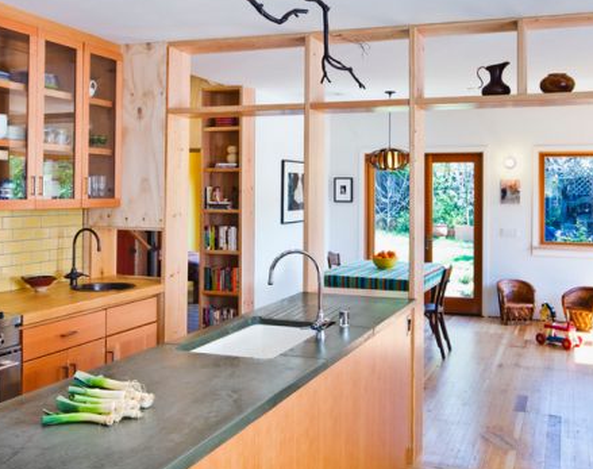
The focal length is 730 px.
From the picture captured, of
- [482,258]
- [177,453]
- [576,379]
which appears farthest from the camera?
[482,258]

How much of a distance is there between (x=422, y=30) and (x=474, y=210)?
572cm

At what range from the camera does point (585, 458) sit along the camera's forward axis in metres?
4.40

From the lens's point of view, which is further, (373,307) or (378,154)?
(378,154)

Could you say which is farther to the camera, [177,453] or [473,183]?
[473,183]

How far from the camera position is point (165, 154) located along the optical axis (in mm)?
4692

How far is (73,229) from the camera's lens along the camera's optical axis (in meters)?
4.81

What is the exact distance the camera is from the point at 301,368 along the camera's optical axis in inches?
96.4

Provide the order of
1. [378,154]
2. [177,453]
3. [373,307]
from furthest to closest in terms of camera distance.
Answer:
[378,154]
[373,307]
[177,453]

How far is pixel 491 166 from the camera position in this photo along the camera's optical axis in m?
9.48

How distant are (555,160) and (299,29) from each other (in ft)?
19.5

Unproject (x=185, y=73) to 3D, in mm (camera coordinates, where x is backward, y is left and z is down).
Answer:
(-4809, 736, -1067)

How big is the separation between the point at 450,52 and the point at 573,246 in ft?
15.4

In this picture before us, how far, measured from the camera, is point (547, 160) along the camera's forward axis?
9.31m

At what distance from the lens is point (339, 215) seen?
1029 cm

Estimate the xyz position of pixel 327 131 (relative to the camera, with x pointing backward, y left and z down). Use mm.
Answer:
(-9897, -417, -1389)

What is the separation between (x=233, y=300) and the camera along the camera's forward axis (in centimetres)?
695

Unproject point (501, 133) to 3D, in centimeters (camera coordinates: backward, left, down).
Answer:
(-941, -260, -129)

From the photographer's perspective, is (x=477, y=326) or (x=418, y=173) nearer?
(x=418, y=173)

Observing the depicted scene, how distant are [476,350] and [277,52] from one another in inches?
153

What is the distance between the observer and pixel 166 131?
15.3 feet

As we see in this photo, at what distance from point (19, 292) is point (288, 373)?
241 cm

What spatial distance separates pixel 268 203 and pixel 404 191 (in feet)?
10.6
